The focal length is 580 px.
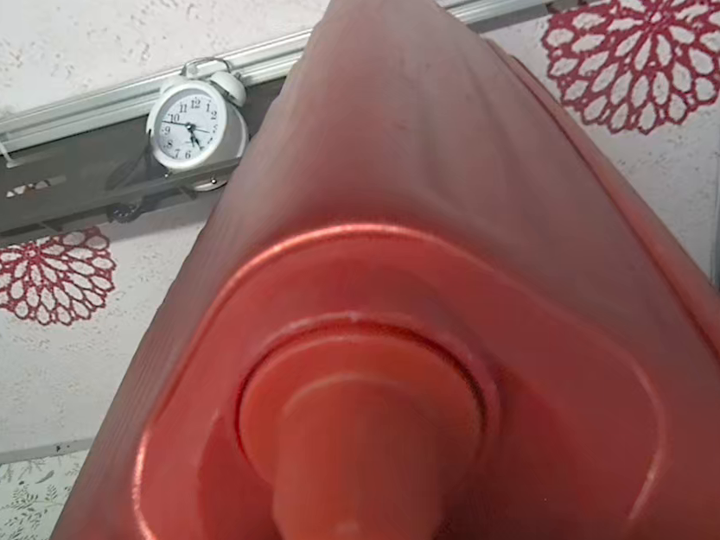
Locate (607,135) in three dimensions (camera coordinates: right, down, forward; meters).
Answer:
(0.258, -0.129, 0.623)

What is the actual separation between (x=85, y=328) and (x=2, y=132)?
25.4 cm

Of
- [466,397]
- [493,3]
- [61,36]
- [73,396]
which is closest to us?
[466,397]

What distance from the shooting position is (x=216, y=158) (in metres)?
0.559

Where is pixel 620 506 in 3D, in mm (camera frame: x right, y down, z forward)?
(46, 39, 101)

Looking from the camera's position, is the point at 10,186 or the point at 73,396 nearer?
the point at 10,186

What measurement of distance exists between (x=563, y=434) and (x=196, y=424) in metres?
0.062

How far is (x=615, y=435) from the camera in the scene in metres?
0.099

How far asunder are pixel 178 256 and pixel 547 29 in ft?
1.555

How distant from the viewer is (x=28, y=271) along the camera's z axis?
2.433 ft

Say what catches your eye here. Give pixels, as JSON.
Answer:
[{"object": "red wheel stem", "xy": [356, 482]}]

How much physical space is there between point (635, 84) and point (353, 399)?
0.614 meters

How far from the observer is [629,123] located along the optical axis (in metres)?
0.617

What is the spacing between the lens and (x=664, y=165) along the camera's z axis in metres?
0.632

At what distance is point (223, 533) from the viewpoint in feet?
0.318

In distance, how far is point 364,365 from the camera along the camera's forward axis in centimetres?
8.7

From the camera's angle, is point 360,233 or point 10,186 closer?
point 360,233

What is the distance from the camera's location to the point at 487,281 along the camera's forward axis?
94 millimetres
